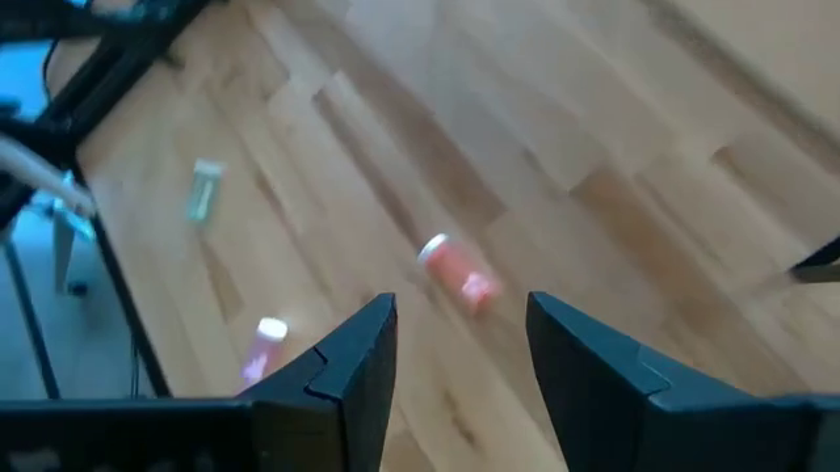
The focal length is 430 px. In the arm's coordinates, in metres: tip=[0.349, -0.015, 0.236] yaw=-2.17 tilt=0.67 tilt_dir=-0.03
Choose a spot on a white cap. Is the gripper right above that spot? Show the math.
White cap: at (272, 327)
Going straight down, the gripper lands at: (565, 314)
Error right in the picture ≈ -0.269 m
Error up in the picture ≈ -0.014 m
Picture right, in the arm's axes = (cos(yaw), sin(yaw)) = (cos(-2.17), sin(-2.17)) = (-0.564, -0.826)
Picture up, in the arm's axes = (-sin(yaw), cos(yaw)) = (0.826, -0.564)
Move = error right × picture right + error up × picture up = -0.269 × (-0.564, -0.826) + (-0.014) × (0.826, -0.564) = (0.140, 0.230) m
New position = tip + move = (0.349, -0.015) + (0.140, 0.230) = (0.489, 0.215) m
Distance to move = √(0.140² + 0.230²) = 0.269 m
Lined up (within 0.02 m)? 0.269 ≥ 0.02, so no
